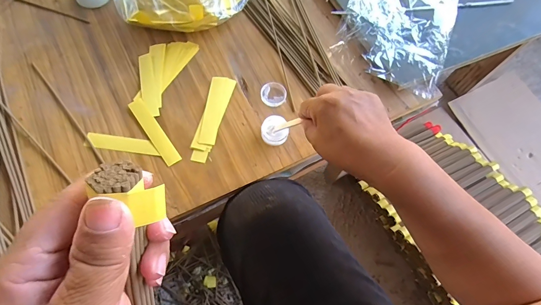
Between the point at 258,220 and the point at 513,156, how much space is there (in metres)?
0.936

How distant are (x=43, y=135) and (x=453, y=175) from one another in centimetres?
91.1

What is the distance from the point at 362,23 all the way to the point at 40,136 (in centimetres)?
48.5

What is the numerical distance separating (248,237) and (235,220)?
26 millimetres

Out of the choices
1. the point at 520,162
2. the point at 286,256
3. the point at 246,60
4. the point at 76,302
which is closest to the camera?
the point at 76,302

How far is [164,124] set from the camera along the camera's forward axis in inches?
16.20

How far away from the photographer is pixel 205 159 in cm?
39.6

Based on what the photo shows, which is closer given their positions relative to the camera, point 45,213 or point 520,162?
point 45,213

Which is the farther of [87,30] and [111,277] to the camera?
[87,30]

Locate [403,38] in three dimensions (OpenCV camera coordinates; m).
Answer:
(0.212, -0.181, 0.473)

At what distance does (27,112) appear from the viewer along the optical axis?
0.402 meters

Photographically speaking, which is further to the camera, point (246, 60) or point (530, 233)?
point (530, 233)

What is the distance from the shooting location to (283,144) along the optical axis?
412mm

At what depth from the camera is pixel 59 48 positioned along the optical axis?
45.0 centimetres

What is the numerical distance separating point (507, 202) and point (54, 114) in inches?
36.73

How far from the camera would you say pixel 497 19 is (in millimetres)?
505

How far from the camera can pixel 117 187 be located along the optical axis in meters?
0.123

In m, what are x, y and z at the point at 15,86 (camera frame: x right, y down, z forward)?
(-0.357, -0.093, 0.416)

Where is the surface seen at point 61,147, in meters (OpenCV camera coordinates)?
(-0.272, -0.006, 0.387)

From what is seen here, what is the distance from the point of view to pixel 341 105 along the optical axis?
0.877ft

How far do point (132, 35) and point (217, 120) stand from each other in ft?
0.677

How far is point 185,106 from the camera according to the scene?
1.401 feet

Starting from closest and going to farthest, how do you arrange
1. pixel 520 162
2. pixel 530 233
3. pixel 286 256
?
1. pixel 286 256
2. pixel 530 233
3. pixel 520 162
